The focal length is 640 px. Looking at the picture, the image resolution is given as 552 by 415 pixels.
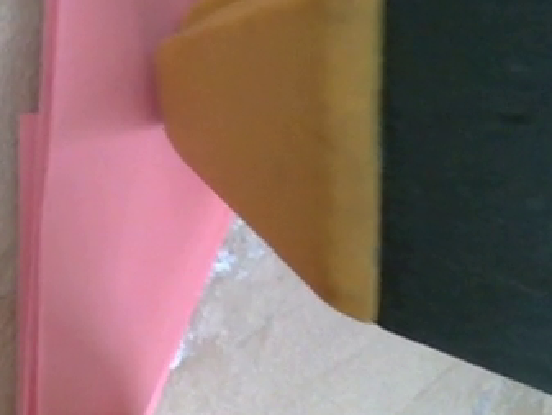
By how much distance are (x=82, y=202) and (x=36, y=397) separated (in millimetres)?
31

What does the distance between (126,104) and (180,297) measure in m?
0.034

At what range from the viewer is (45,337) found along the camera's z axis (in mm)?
88

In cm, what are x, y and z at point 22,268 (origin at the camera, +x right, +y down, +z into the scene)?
(-3.5, 0.8, 8.4)

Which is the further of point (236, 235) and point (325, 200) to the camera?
point (236, 235)

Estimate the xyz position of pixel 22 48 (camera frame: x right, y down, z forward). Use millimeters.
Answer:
(-32, -20, 77)

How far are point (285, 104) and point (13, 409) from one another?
0.062 meters

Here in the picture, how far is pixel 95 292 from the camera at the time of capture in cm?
9.1

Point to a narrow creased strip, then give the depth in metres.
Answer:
[112,120], 0.085 metres

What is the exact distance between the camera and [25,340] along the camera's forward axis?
0.087 meters

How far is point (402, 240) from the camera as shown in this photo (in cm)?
6.2

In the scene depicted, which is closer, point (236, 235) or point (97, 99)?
point (97, 99)

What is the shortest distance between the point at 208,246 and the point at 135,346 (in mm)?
20

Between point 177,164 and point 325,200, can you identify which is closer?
point 325,200

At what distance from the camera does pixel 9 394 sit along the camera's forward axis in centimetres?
8.8

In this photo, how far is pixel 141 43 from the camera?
85 mm

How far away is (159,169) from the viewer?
0.304ft

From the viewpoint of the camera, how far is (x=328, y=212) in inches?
2.49
